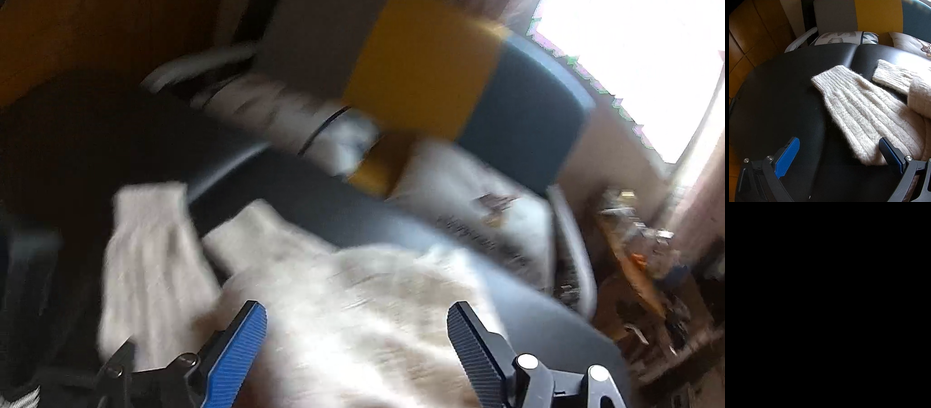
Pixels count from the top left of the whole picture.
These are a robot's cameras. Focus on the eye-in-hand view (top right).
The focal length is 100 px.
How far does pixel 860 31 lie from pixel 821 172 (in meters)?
0.816

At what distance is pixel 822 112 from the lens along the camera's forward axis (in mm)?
169

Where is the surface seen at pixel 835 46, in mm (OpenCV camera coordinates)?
(15, -203, 310)

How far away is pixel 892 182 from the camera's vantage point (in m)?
0.075

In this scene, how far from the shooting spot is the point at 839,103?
15.4 cm

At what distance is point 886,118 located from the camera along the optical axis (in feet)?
0.376

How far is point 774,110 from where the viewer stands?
0.211 meters

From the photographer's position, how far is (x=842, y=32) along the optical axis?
60.1cm

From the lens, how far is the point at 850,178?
9.8cm

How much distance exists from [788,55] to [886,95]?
439 millimetres

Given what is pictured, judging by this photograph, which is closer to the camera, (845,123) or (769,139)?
(845,123)

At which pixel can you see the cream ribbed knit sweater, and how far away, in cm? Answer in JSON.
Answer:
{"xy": [862, 112], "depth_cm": 13.3}

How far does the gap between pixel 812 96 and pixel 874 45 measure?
0.270 meters

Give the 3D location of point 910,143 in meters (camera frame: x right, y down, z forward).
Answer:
(0.102, 0.052, 0.080)

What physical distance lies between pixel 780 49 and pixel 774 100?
3.507 ft

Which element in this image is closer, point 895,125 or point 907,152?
point 907,152

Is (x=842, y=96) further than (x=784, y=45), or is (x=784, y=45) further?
(x=784, y=45)

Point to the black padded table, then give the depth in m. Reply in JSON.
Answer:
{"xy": [777, 96], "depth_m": 0.237}

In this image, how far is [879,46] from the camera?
0.252 m
